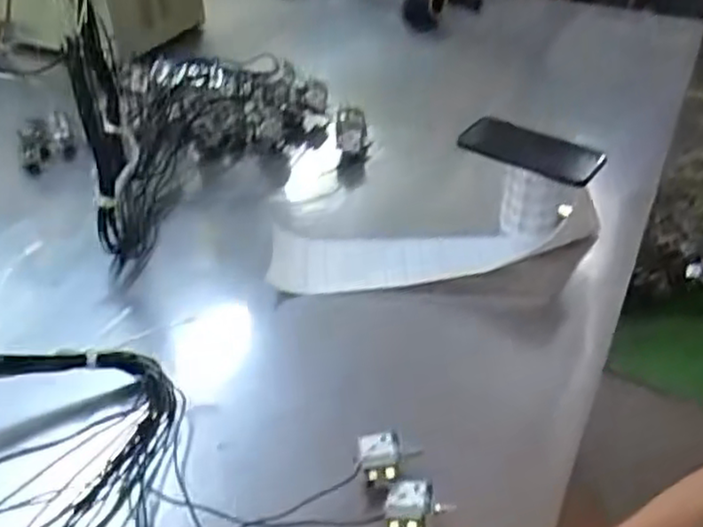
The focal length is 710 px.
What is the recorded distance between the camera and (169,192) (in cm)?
104.1

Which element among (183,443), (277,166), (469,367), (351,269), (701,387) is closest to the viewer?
(183,443)

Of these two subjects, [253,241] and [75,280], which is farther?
[253,241]

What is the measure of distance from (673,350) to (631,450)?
0.30 meters

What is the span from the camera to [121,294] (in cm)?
85.9

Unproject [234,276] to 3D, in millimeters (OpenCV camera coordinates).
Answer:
(-156, 17, 946)

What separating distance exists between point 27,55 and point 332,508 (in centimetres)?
112.1

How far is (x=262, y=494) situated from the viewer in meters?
0.60

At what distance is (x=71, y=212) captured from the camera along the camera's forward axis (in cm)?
84.3

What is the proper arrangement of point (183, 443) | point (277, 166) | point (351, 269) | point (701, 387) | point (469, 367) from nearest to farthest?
point (183, 443) < point (469, 367) < point (351, 269) < point (277, 166) < point (701, 387)

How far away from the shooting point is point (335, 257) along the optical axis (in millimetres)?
843

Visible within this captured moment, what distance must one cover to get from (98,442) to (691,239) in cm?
180.9

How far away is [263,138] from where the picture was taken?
3.587ft

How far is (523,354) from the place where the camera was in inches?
30.09

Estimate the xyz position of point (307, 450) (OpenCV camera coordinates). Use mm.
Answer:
(-40, 171, 650)

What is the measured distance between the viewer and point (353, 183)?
1079 millimetres

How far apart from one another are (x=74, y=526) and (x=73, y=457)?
71 mm

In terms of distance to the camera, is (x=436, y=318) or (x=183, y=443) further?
(x=436, y=318)

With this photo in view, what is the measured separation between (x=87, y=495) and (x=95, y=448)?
0.05 metres

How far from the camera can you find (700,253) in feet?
6.45

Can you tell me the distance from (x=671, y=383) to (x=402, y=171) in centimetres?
101.6

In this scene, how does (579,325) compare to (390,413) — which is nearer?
(390,413)

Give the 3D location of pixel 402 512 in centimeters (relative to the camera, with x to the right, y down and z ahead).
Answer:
(4.0, 19.7, 56.1)
